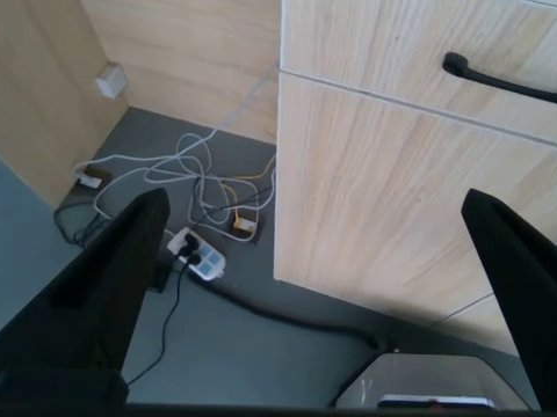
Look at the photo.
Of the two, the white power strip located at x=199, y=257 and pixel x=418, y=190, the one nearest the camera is pixel x=418, y=190.
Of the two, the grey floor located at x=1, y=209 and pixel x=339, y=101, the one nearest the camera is pixel x=339, y=101.
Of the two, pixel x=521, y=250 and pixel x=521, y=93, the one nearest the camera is pixel x=521, y=250.
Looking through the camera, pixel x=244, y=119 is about 1118 mm away.
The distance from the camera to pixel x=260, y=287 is 1002 mm.
